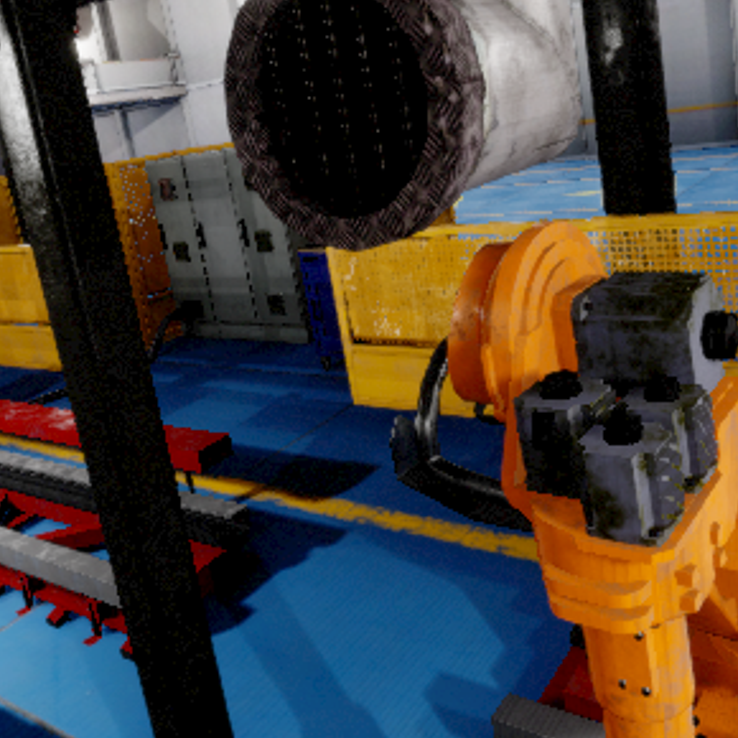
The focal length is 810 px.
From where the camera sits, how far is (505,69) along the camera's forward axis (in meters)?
1.59

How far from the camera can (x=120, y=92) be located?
27509mm

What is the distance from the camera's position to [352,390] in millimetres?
6997

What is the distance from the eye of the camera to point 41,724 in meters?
3.97

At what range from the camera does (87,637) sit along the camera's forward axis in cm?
454

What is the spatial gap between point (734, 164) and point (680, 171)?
109 cm

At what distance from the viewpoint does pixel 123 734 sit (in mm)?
3804

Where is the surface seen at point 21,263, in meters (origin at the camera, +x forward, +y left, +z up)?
(9.48, 3.99, 1.27)

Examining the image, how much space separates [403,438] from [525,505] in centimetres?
37

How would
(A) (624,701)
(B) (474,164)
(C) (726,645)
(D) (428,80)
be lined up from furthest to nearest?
1. (C) (726,645)
2. (B) (474,164)
3. (D) (428,80)
4. (A) (624,701)

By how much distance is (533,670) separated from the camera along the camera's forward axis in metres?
3.68

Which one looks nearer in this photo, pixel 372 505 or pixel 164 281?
pixel 372 505

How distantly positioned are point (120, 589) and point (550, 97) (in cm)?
208

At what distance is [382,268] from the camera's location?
6.37 m

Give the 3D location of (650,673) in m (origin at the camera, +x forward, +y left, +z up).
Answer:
(1.26, -0.42, -0.44)

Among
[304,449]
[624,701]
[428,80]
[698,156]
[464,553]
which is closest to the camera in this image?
[624,701]

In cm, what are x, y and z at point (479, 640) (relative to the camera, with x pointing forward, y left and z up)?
(393, -52, -121)

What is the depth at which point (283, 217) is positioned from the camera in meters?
1.73

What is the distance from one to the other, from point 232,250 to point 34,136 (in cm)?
697

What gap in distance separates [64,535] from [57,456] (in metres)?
1.97

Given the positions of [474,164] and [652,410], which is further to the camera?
[474,164]

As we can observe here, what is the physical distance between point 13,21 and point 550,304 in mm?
1727

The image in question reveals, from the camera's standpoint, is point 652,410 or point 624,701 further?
point 624,701
